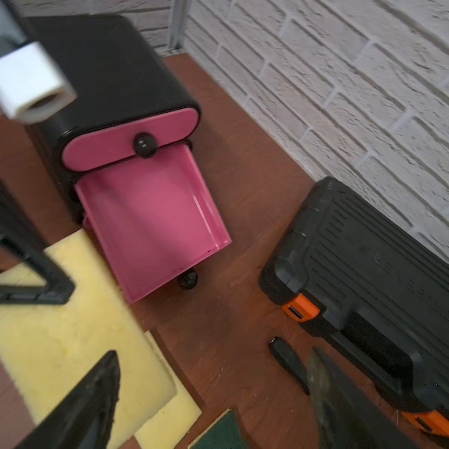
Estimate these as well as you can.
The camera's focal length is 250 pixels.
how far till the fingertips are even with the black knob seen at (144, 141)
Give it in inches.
roughly 9.7 in
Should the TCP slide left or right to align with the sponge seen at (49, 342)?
left
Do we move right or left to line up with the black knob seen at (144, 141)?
left
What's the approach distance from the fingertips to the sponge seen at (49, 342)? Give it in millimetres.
roughly 28 mm
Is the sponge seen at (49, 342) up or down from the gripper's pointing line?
down
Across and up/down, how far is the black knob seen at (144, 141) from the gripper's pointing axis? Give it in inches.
left 3.5 in; up 1.3 in
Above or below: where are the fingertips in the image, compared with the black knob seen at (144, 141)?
below
